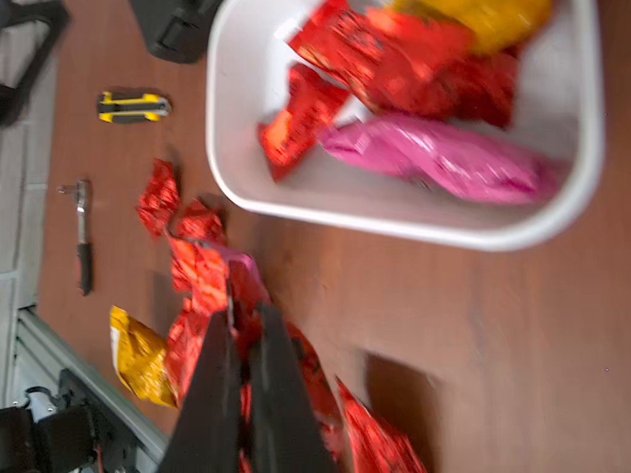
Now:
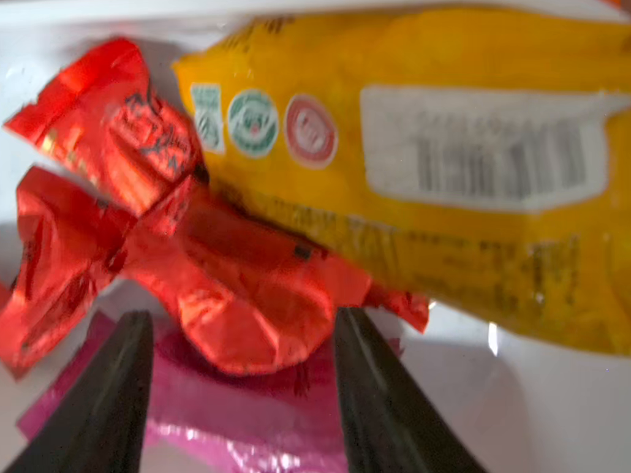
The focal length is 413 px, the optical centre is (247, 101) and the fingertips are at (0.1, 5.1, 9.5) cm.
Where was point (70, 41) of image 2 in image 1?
out of view
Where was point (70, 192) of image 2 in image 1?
[309, 71]
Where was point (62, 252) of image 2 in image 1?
[306, 93]
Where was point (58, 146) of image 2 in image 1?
[307, 49]
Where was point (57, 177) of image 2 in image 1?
[305, 65]
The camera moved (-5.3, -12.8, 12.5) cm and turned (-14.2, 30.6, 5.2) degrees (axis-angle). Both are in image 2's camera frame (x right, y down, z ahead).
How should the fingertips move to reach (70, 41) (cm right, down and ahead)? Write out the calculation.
Same point in image 1: out of view, so can't triangulate
Estimated depth ~ 16.1 cm
Right of the camera = (x - centre x) * depth / focal length = (70 - 247) * 16.1 / 413 = -6.9 cm
Down from the camera = (y - centre y) * depth / focal length = (41 - 101) * 16.1 / 413 = -2.3 cm
From the fingertips = (right, down, depth) - fingertips = (-6.9, -2.3, 16.1) - (0.1, 5.1, 9.5) = (-7.0, -7.4, 6.6) cm
Between the fingers? no
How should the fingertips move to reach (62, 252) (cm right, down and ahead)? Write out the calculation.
Same point in image 1: (306, 93)
Lens distortion: small
With the camera's turn undone = (306, 93) rotated by (14.2, -30.6, -5.2) degrees = (67, -14)
Shift in y = -14 - 252 = -266 px
Pixels from centre = -14 - 101 = -115 px
Depth = (focal length * move down - pixels from centre * move ahead) / shift = (413 * (-12.8) - (-115) * 12.5) / (-266) = (-5286.4 - (-1437.5)) / (-266) = -3848.9 / (-266) = 14.5 cm
Right of the camera ~ -6.5 cm
Down from the camera ~ 5.0 cm
From the fingertips = (right, down, depth) - fingertips = (-6.5, 5.0, 14.5) - (0.1, 5.1, 9.5) = (-6.6, -0.1, 5.0) cm
Between the fingers? no
